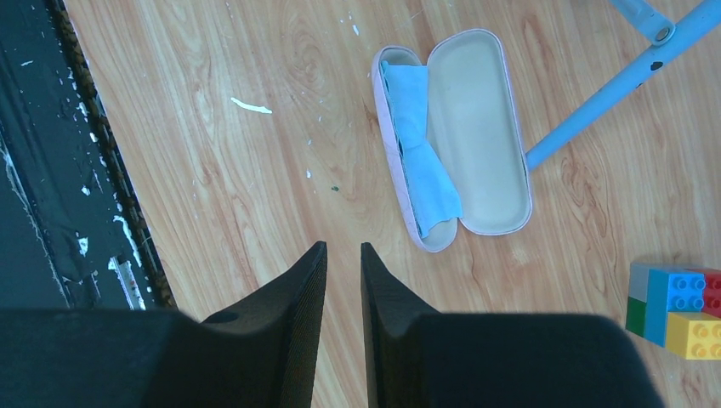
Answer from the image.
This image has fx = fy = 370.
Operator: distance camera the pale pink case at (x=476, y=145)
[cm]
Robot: approx. 30.2 cm
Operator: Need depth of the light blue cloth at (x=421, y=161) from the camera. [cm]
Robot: approx. 29.3 cm
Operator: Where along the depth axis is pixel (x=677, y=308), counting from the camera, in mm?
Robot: approx. 300 mm
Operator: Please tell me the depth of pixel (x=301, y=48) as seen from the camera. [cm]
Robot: approx. 29.8 cm
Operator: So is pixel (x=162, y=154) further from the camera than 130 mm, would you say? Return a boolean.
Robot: true
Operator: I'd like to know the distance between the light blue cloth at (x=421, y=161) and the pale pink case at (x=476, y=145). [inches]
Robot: approx. 2.0 in
